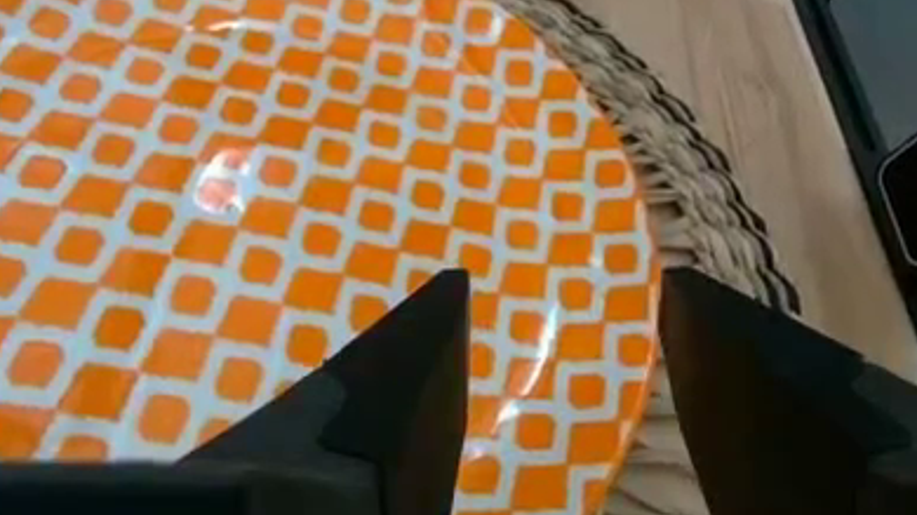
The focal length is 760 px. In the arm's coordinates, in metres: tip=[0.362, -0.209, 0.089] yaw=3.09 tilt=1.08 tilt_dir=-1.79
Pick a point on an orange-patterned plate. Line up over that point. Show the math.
Orange-patterned plate: pixel (144, 132)
Where the gripper would land: (433, 486)
Error right in the picture ≈ -0.083 m
Error up in the picture ≈ 0.081 m
Picture right, in the arm's axes = (cos(yaw), sin(yaw)) = (cos(3.09), sin(3.09)) = (-0.999, 0.052)
Picture up, in the arm's axes = (-sin(yaw), cos(yaw)) = (-0.052, -0.999)
Move = error right × picture right + error up × picture up = -0.083 × (-0.999, 0.052) + 0.081 × (-0.052, -0.999) = (0.079, -0.085) m
Target = tip + move = (0.362, -0.209) + (0.079, -0.085) = (0.441, -0.294) m
Distance to move = √(0.079² + (-0.085)²) = 0.116 m
Lined up to begin with (within 0.02 m)? 0.116 ≥ 0.02, so no
